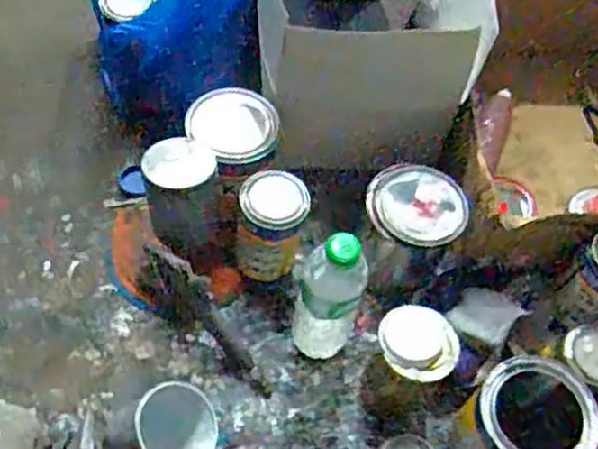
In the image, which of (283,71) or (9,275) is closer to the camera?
(283,71)

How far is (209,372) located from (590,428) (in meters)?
0.38

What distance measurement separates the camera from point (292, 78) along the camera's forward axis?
2.495 ft

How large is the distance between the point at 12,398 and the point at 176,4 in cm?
49.0

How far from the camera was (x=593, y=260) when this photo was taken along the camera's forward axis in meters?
0.75

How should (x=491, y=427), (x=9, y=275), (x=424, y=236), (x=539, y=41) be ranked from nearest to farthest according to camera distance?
(x=491, y=427) → (x=424, y=236) → (x=9, y=275) → (x=539, y=41)

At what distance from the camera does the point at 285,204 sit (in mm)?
771

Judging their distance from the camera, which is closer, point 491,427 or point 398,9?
point 491,427

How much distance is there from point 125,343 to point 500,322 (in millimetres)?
410

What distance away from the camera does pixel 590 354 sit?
0.75 m

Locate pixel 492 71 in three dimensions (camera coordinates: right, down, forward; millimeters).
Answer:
(255, -202, 947)

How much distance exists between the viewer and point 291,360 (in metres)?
0.80

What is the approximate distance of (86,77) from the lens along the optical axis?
943mm

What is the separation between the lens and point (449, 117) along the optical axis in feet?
2.65

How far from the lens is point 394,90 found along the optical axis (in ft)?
2.58

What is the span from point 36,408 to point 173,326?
0.17m

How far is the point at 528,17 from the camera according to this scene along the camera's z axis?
913 millimetres

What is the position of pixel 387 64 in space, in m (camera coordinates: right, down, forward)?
(0.095, -0.171, 0.764)

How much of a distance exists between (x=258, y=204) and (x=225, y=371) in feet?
0.62

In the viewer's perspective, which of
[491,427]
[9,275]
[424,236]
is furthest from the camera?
[9,275]

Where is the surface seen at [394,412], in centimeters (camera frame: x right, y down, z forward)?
(10.3, 20.1, 76.3)

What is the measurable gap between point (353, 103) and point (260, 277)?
0.738ft
